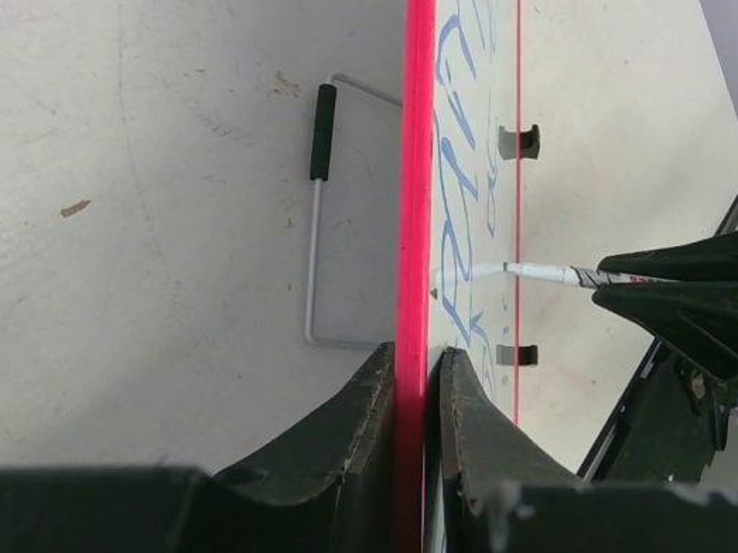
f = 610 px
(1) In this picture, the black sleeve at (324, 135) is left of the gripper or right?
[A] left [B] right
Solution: [A] left
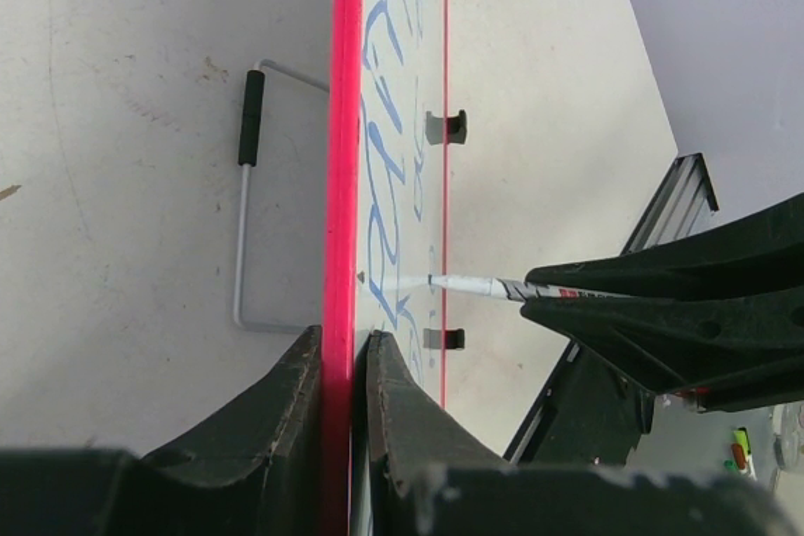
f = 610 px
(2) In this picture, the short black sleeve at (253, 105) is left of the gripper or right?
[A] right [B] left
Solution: [B] left
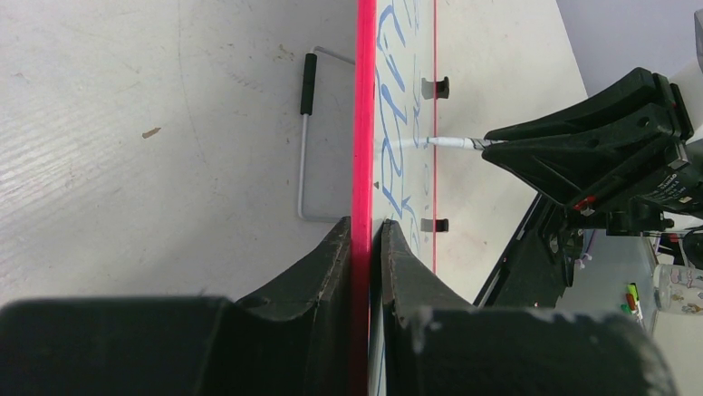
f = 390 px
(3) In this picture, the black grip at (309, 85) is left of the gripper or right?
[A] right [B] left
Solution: [B] left
